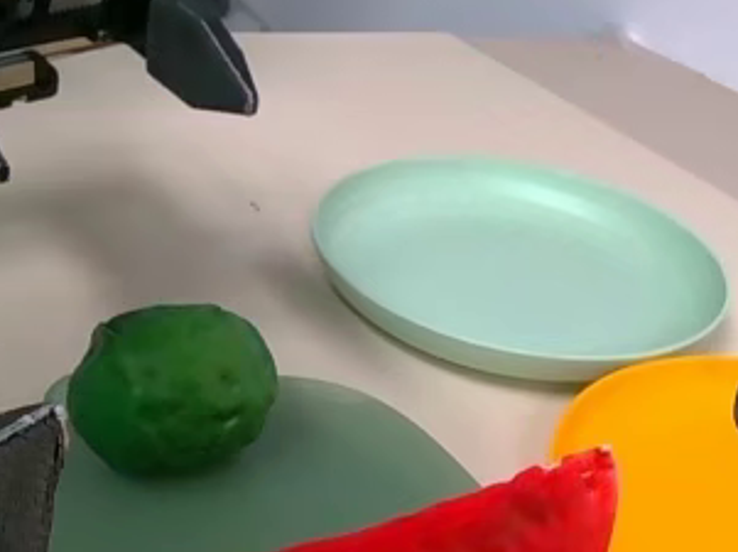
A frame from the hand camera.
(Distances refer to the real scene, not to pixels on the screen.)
how far between the spot at [315, 187] and the spot at [420, 207] Answer: Approx. 2.4 inches.
Okay, the spot at [216, 246] versus the spot at [420, 376]: which one's closer to the camera? Answer: The spot at [420, 376].
I want the depth gap: how far behind the spot at [584, 356] is the spot at [420, 207]? Answer: Approx. 6.1 inches.
The spot at [315, 187] and the spot at [121, 23]: which of them is farther from the lens? Answer: The spot at [315, 187].
Estimate how far from the lens the spot at [383, 295] is. Answer: Approx. 18.0 inches.
